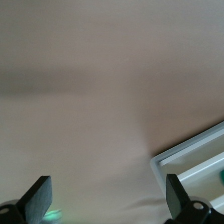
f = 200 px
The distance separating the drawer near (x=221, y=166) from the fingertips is 33.6 centimetres.
